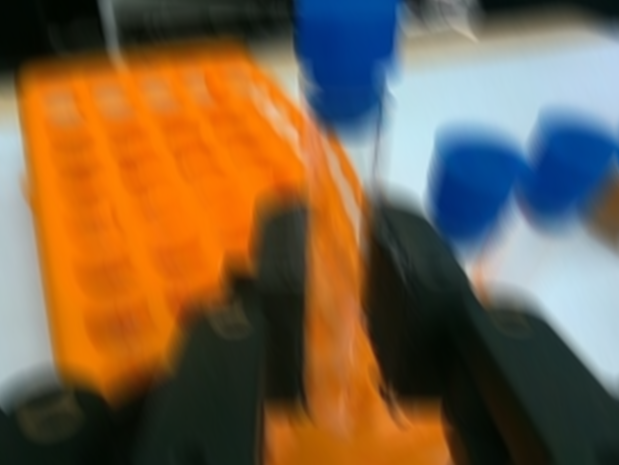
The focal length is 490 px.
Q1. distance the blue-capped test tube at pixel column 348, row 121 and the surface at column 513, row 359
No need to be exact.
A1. 4 cm

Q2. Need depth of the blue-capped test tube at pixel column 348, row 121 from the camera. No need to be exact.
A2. 7 cm

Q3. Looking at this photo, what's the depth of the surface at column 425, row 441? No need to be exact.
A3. 12 cm

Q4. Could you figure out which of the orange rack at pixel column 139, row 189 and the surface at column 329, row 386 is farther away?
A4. The orange rack at pixel column 139, row 189

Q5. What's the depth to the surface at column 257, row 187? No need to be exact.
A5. 19 cm

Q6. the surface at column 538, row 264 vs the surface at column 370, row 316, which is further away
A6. The surface at column 538, row 264

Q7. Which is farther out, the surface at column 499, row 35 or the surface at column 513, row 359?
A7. The surface at column 499, row 35

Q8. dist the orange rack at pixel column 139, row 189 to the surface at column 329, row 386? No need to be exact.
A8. 12 cm

